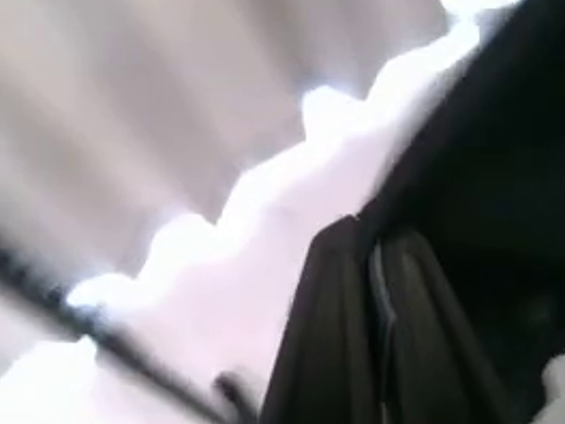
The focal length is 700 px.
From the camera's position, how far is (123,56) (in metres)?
1.139

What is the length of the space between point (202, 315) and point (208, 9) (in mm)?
539

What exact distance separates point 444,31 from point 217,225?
2.017 ft

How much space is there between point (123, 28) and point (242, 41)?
218 mm

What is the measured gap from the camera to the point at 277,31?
1.274 m

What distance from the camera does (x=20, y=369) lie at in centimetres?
133.1

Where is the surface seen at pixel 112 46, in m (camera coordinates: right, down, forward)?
(-0.267, -0.259, 1.123)

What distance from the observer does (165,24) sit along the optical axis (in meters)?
1.154

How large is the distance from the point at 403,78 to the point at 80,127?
653mm

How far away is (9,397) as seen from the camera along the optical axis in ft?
4.287

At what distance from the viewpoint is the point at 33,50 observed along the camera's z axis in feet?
3.511

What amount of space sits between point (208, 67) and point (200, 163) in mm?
183

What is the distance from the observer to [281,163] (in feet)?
4.641

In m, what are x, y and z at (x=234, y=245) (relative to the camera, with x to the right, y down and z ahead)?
(-0.092, 0.066, 1.351)

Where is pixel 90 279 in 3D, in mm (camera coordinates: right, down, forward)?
(-373, 133, 1363)

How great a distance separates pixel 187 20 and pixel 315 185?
39.8 cm

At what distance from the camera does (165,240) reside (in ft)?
4.549

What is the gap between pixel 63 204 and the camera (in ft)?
4.050
